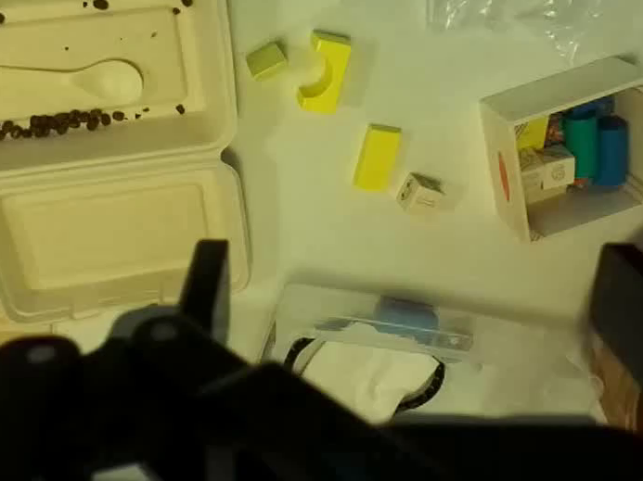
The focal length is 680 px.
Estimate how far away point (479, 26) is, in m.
0.596
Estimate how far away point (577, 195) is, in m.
0.665
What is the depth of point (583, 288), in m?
0.755
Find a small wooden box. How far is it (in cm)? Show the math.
Pixel: (608, 78)
Opposite edges: (550, 77), (596, 219)
Span in pixels = sqrt((596 - 550)^2 + (219 - 77)^2) = 149 px
Physical span: about 14.5 cm
Distance from the camera = focal length * physical span / span in pixels = 680 * 14.5 / 149 = 66.2 cm
